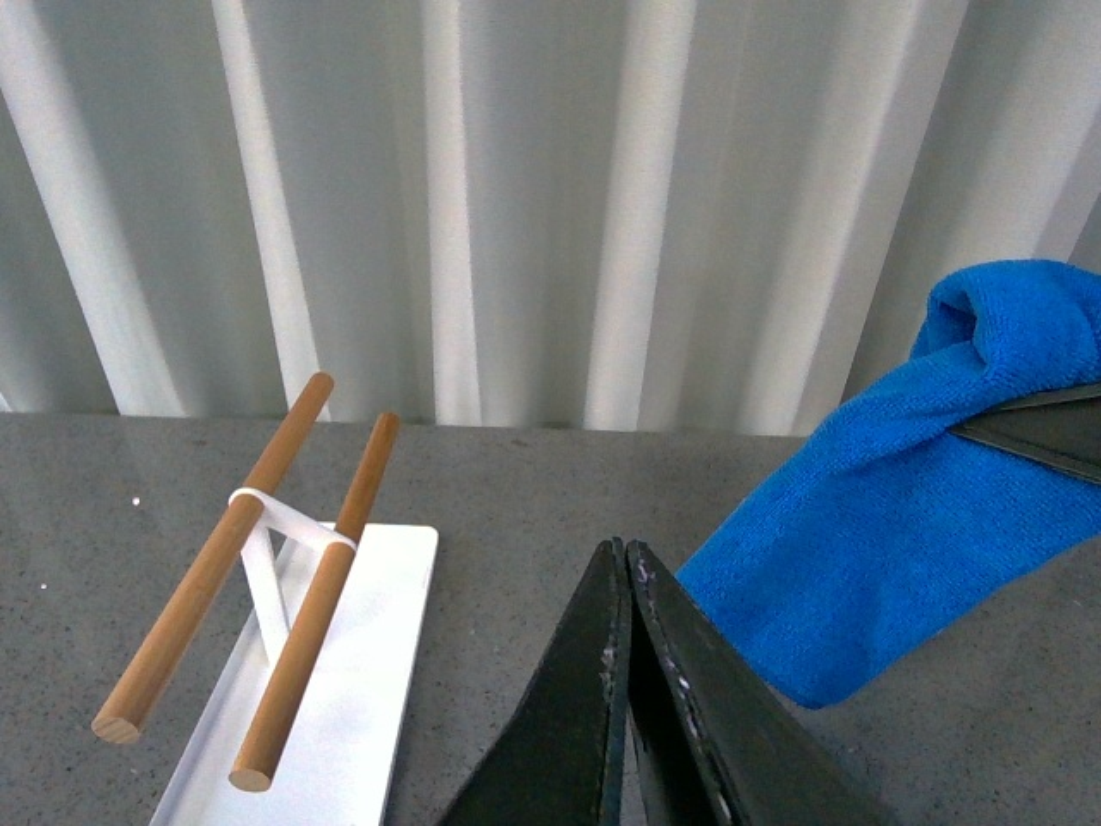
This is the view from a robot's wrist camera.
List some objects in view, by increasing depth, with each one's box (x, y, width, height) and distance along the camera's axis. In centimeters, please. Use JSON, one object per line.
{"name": "white board", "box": [151, 525, 288, 301], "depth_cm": 34.8}
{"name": "white curtain", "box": [0, 0, 1101, 434], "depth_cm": 56.8}

